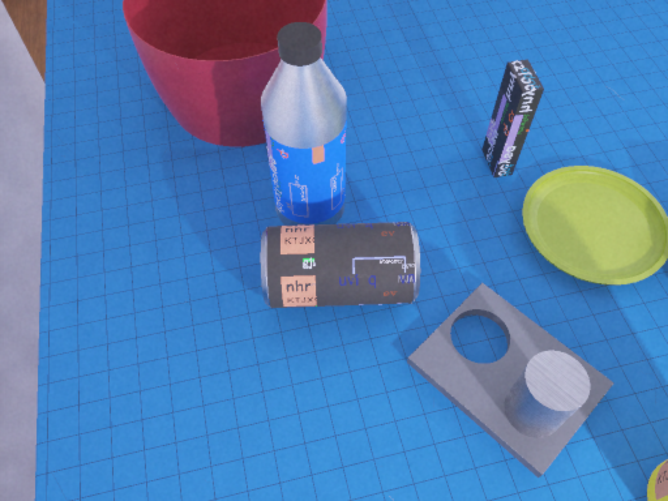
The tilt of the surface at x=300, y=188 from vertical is 0 deg.
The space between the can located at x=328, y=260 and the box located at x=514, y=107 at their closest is 12.3 centimetres.
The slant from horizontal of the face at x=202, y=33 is 78 deg.
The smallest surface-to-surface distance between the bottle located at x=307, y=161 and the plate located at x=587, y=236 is 16.1 centimetres.
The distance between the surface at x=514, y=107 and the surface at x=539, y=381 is 23.6 centimetres.
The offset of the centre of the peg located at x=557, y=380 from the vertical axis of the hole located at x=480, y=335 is 6.8 centimetres.
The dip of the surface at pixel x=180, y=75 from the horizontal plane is 88 deg.
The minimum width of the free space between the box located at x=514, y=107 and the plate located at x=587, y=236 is 2.3 centimetres.
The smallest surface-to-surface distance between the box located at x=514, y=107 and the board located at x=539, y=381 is 12.4 centimetres.
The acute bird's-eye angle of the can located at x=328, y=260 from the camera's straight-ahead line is 89 deg.
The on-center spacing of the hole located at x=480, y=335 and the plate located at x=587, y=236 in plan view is 16.3 centimetres.
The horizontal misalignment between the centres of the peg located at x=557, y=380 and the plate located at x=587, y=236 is 19.3 centimetres.
